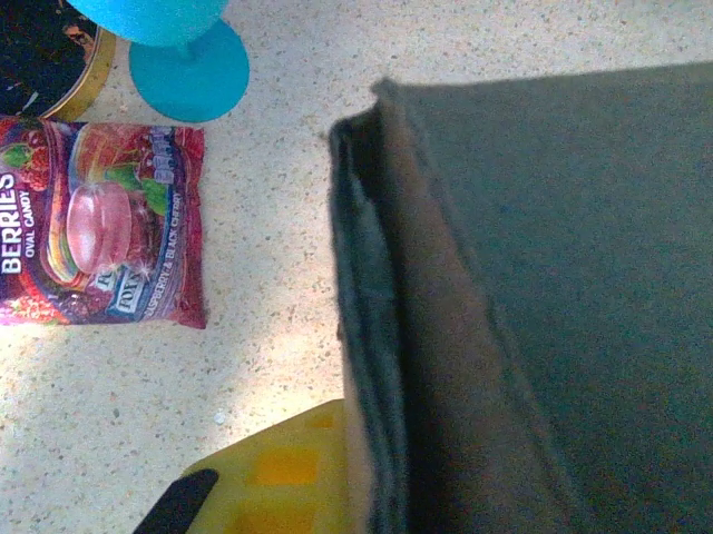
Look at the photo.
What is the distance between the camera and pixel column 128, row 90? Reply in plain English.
0.275 metres or so.

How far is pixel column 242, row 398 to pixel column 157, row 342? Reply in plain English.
Looks like 0.067 metres.

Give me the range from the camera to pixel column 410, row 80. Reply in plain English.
Roughly 0.314 metres.

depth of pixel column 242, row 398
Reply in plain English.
Estimated at 0.291 metres.

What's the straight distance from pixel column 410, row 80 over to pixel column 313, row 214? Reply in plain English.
Roughly 0.121 metres in a straight line.

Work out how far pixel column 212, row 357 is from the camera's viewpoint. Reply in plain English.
Approximately 0.287 metres.

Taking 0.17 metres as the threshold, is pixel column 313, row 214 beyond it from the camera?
Yes

